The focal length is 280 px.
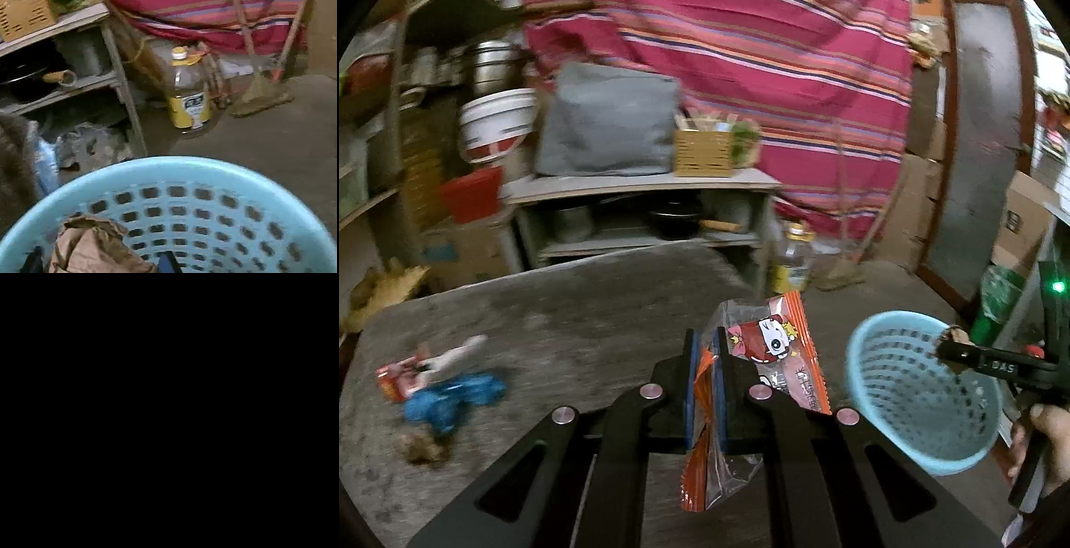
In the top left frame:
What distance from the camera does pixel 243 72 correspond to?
50.79 inches

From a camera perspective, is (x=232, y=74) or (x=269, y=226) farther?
(x=232, y=74)

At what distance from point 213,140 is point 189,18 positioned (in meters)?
0.513

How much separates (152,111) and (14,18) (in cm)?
72.0

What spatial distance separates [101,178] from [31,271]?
137mm

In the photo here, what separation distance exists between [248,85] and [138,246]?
1094 millimetres

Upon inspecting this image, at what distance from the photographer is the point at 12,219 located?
0.238 m

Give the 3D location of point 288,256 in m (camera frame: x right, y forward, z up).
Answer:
(0.096, 0.185, -0.084)

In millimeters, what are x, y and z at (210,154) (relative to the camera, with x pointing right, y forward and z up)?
(151, 991, -59)

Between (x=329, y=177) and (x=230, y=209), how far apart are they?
81.2 cm

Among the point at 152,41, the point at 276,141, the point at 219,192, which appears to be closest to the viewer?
the point at 219,192

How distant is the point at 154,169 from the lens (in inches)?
8.93

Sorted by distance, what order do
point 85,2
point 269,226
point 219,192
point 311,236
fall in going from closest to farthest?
point 311,236 → point 269,226 → point 219,192 → point 85,2

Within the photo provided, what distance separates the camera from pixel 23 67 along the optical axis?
0.720 metres

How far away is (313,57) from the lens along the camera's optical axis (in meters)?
1.320

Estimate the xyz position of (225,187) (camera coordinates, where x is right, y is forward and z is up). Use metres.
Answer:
(0.046, 0.218, -0.039)

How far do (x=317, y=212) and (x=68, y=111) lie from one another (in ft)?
2.977

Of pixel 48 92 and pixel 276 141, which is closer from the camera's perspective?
pixel 48 92

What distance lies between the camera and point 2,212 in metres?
0.239

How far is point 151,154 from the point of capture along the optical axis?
1.020 meters

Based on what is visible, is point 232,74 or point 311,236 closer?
point 311,236

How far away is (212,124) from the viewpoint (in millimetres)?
1116

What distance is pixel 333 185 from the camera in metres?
0.822
